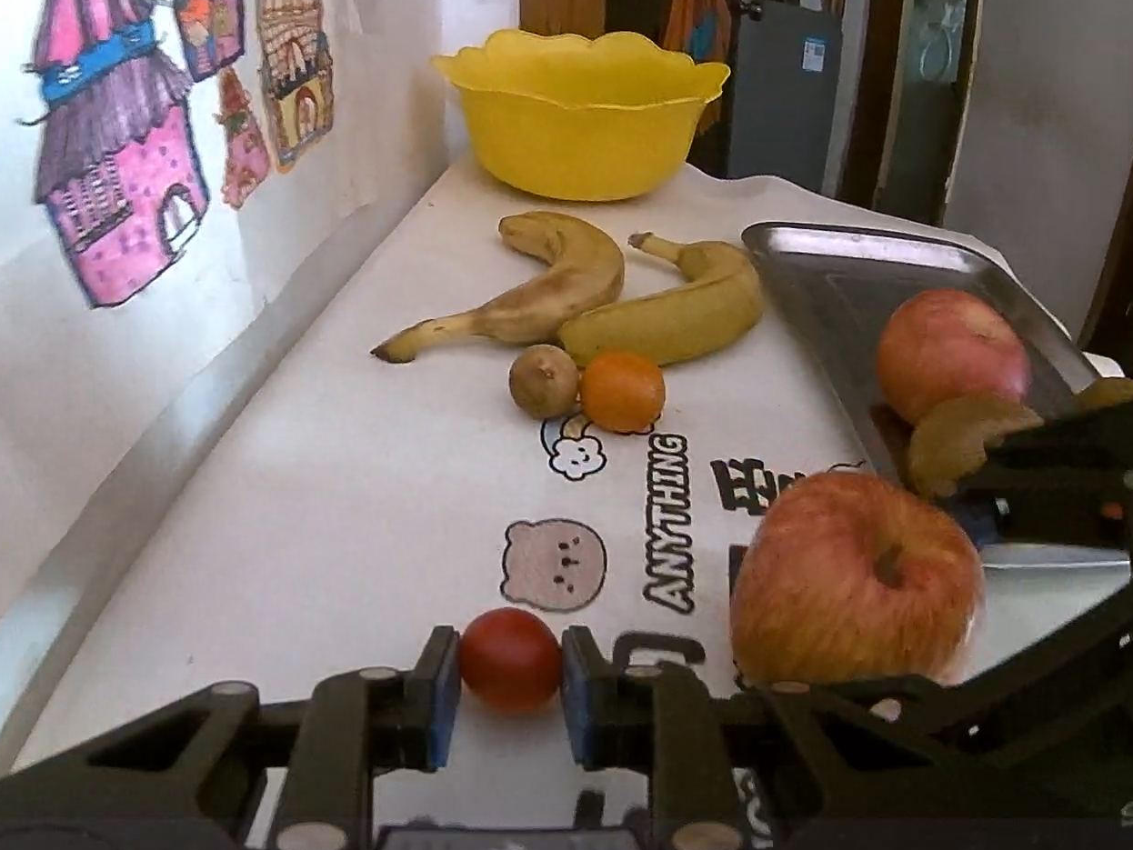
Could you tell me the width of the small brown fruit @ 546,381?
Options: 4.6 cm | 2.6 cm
2.6 cm
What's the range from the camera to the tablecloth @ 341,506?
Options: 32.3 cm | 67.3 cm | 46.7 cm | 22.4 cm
22.4 cm
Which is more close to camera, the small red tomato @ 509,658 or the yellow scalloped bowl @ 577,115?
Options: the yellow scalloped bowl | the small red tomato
the small red tomato
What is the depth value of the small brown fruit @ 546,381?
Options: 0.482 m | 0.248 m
0.248 m
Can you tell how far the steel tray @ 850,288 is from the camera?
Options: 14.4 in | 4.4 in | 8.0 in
14.4 in
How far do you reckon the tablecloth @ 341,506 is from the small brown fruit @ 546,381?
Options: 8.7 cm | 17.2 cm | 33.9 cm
8.7 cm
